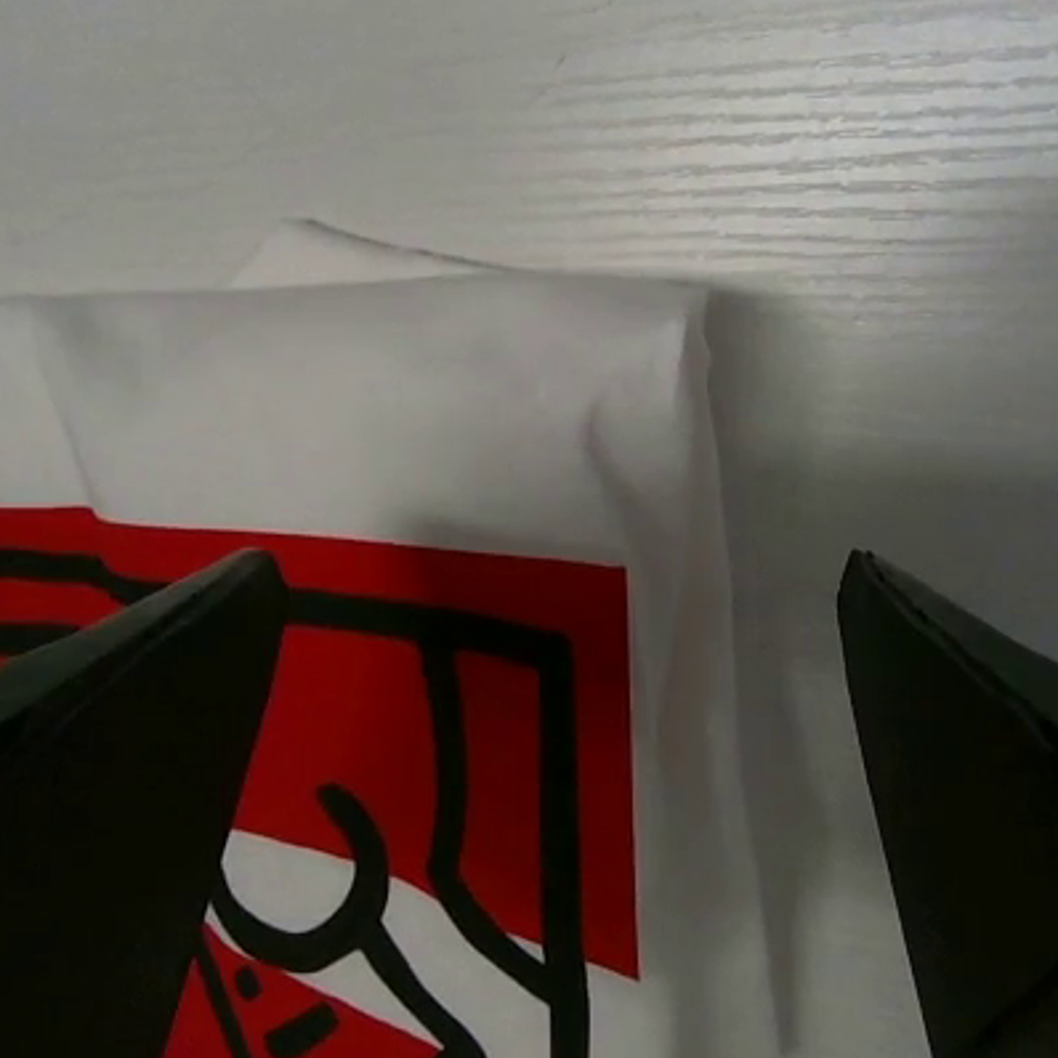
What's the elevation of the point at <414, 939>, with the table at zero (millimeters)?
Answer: approx. 53 millimetres
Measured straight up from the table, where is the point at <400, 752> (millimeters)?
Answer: approx. 48 millimetres
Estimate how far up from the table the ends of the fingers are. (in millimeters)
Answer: approx. 56 millimetres
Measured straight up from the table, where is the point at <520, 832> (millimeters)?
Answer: approx. 49 millimetres
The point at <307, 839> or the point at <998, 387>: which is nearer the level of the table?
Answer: the point at <998, 387>
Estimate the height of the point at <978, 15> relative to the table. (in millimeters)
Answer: approx. 0 millimetres
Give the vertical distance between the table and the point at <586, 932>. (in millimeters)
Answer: approx. 49 millimetres
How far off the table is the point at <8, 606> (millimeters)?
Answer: approx. 32 millimetres
